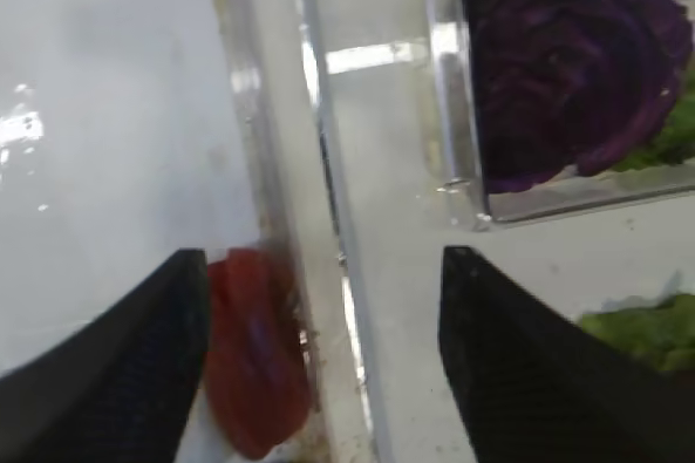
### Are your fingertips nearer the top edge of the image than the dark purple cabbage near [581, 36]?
no

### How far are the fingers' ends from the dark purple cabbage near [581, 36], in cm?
17.7 cm

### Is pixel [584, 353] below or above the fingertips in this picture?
below

